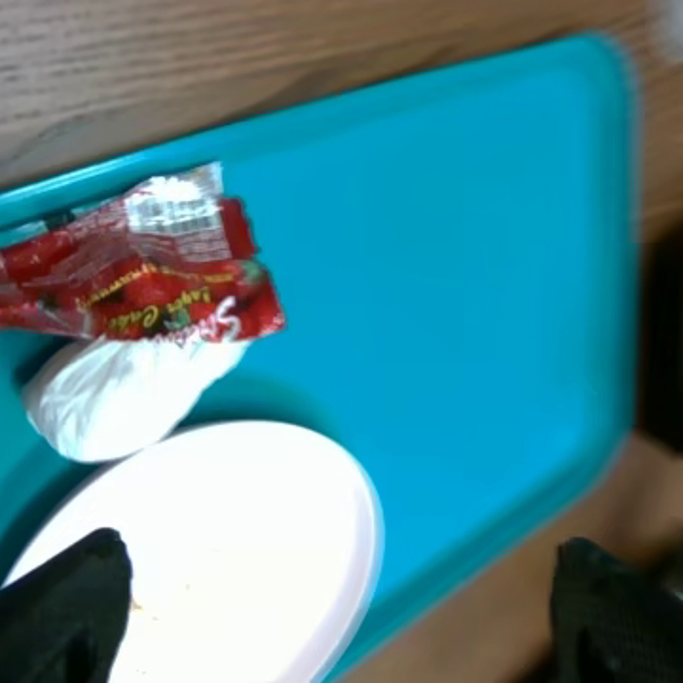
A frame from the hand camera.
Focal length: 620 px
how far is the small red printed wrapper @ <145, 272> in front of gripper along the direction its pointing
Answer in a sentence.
To be level with the small red printed wrapper @ <145, 272>, the gripper must still advance 0.125 m.

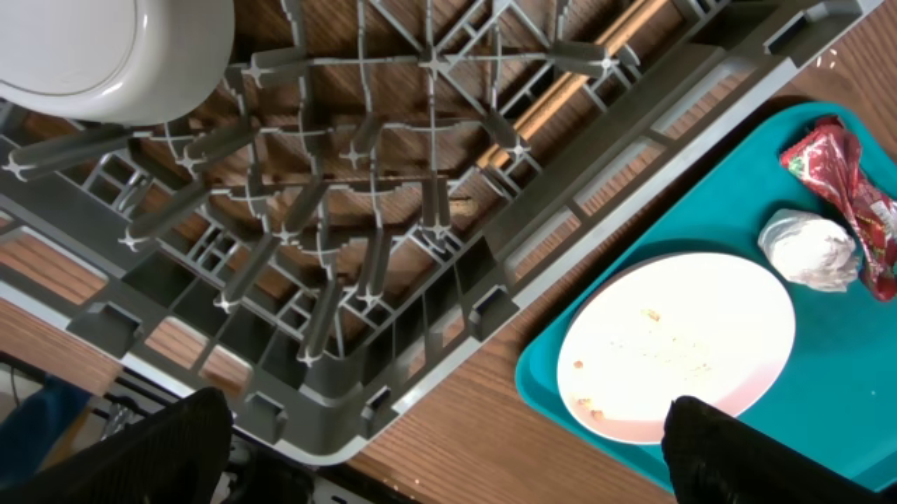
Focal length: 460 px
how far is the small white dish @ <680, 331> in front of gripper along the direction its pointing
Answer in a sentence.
To be level with the small white dish @ <680, 331>, the gripper must still advance 0.229 m.

